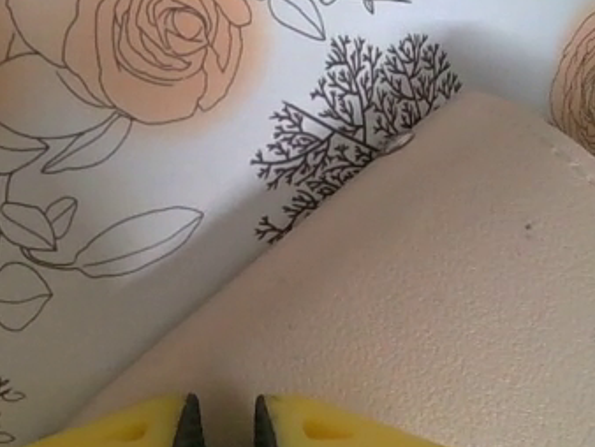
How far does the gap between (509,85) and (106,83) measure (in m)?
0.082

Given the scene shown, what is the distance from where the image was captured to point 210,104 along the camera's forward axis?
101 millimetres

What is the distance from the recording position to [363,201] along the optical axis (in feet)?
0.357

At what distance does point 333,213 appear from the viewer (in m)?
0.109

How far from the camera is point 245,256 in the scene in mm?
111

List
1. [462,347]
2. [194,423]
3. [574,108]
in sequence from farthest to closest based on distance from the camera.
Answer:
[574,108], [462,347], [194,423]

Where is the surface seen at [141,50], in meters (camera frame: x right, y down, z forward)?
(-0.022, -0.024, 0.092)

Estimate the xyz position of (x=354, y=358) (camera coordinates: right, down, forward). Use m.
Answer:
(0.008, 0.019, 0.100)

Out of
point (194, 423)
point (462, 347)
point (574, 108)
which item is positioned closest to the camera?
point (194, 423)

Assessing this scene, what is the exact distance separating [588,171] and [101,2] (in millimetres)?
77

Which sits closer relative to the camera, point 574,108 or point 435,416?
point 435,416

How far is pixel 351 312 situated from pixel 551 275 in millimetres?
32

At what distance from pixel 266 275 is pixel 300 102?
0.092ft

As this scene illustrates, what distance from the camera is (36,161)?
8.8cm

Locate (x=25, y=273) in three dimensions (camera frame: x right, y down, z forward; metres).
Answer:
(-0.037, 0.007, 0.091)

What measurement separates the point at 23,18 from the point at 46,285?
3.6 centimetres

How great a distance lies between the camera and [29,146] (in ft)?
0.285

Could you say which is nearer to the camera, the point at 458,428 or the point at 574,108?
the point at 458,428

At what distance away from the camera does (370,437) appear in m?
0.078

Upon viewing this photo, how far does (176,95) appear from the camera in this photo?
97 millimetres

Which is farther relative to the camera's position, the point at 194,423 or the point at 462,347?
the point at 462,347

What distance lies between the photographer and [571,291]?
110mm
